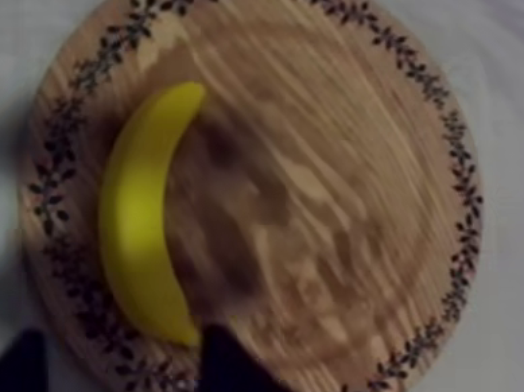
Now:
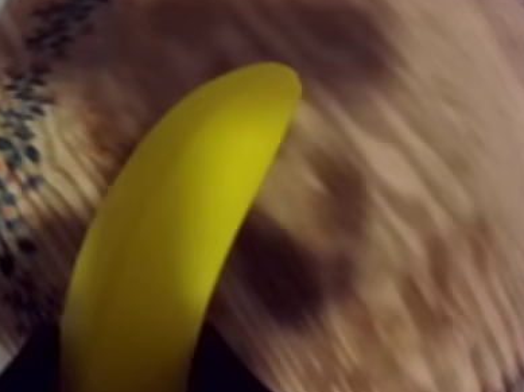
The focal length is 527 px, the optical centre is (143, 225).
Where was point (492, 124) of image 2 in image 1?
[380, 155]
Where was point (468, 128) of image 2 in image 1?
[362, 157]
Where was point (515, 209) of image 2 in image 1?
[401, 214]
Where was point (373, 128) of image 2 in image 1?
[294, 155]
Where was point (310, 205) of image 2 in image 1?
[251, 204]
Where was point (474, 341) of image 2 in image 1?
[377, 310]
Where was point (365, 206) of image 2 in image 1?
[288, 207]
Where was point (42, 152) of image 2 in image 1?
[76, 156]
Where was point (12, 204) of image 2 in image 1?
[53, 188]
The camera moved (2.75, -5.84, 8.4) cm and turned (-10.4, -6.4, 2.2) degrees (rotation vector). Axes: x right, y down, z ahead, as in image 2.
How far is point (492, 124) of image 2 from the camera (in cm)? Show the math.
In image 1: (380, 155)
Lens distortion: too large to triangulate
Depth ≈ 18.5 cm
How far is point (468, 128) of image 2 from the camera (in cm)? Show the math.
In image 1: (362, 157)
Lens distortion: too large to triangulate
Depth ≈ 18.5 cm
